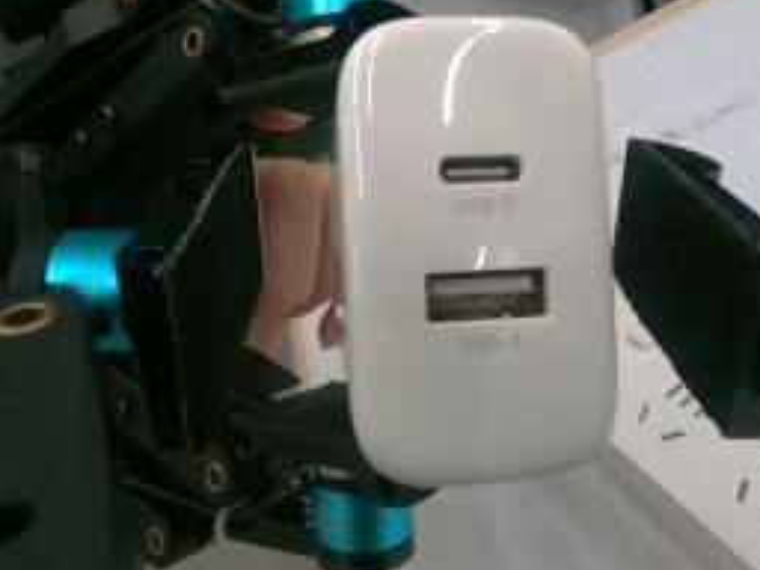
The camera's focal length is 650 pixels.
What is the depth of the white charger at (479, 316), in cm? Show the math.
Real size ≈ 5.0 cm
Edge pixels: (462, 19), (489, 478)
Apparent size = √((489 − 462)² + (478 − 19)²) = 460 px
Distance from the camera = focal length × real size ÷ apparent size = 650 × 5.0 ÷ 460 = 7.1 cm
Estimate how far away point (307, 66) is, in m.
0.097
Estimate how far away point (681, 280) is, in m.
0.088
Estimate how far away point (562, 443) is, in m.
0.068
